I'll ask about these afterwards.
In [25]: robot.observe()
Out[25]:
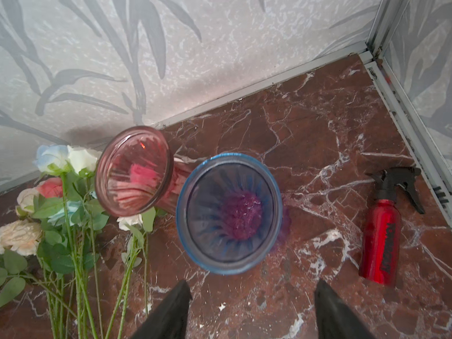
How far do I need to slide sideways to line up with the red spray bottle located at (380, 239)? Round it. Right by 8 in
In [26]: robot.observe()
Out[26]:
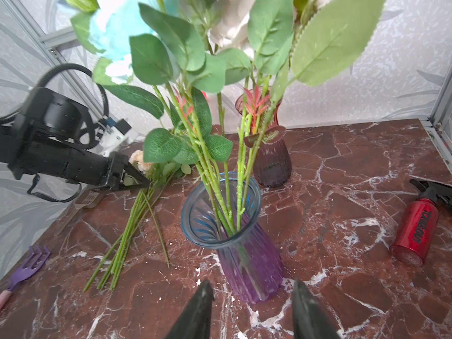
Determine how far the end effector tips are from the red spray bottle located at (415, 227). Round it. Approximately 15 in
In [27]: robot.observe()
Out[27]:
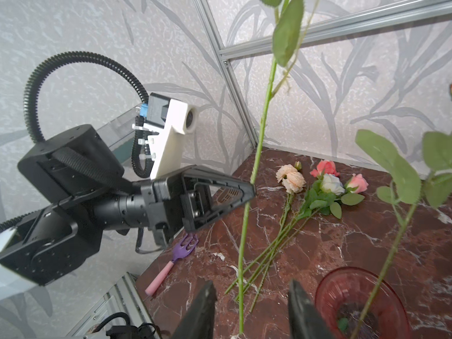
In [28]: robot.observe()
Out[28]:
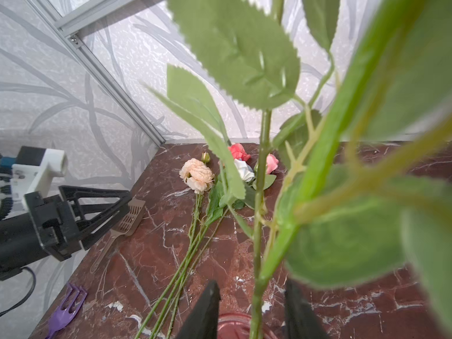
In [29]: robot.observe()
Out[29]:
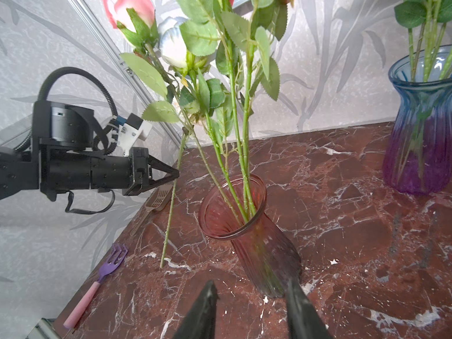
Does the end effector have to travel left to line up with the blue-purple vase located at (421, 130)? No
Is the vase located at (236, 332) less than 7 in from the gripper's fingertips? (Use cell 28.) Yes
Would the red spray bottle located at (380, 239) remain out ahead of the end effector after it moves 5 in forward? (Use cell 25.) Yes
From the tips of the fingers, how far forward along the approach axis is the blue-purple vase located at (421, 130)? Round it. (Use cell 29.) Approximately 10 in
